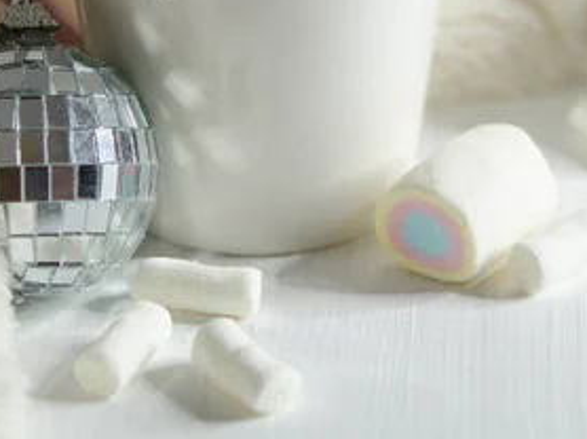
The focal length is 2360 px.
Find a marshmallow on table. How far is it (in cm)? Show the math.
Location: (467, 203)
Endpoints: (391, 252), (541, 155)
Size in pixels = sqrt((541 - 391)**2 + (252 - 155)**2) = 179 px
True size ~ 4.2 cm
Depth = focal length * true size / size in pixels = 2360 * 4.2 / 179 = 55.4 cm
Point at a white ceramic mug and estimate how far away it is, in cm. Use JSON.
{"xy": [252, 36], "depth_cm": 54.2}
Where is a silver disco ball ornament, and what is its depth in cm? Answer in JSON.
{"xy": [43, 150], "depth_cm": 52.9}
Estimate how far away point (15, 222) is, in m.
0.530
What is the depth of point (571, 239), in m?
0.561
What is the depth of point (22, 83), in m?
0.538
